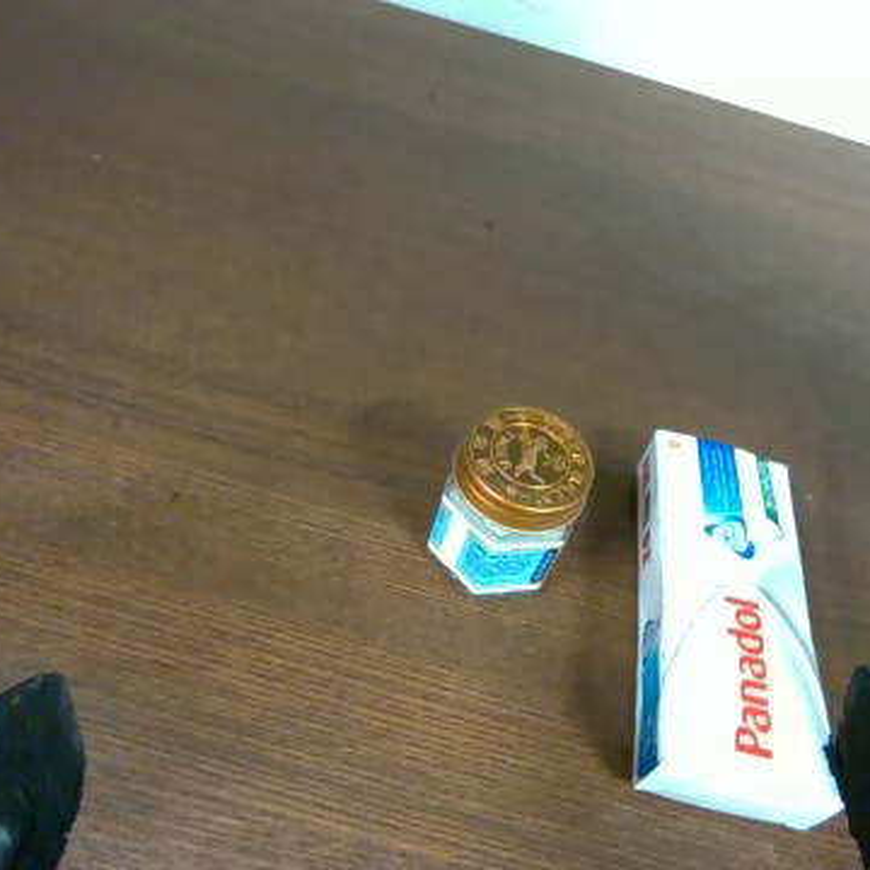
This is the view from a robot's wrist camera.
Does the end effector have to travel left to line up with the round gold-coloured disc seen at [525, 457]?
no

How far in front of the tool tip does the round gold-coloured disc seen at [525, 457] sit along the gripper's axis, ignoring sideways offset?
approximately 12.8 centimetres

